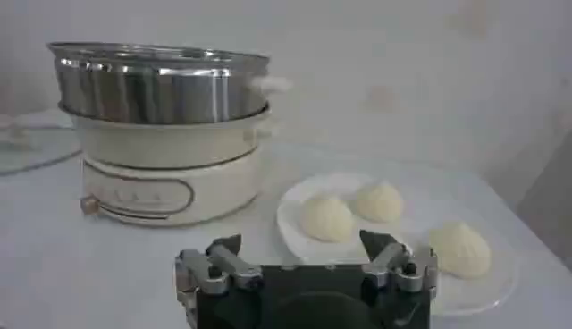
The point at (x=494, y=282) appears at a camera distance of 31 cm.
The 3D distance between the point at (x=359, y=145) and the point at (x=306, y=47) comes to 27 cm.
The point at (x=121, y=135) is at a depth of 34 cm.
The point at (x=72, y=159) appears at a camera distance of 63 cm.
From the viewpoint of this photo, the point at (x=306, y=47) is 68 cm away.
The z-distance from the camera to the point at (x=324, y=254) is 35 cm.
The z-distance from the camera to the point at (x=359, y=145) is 74 cm.
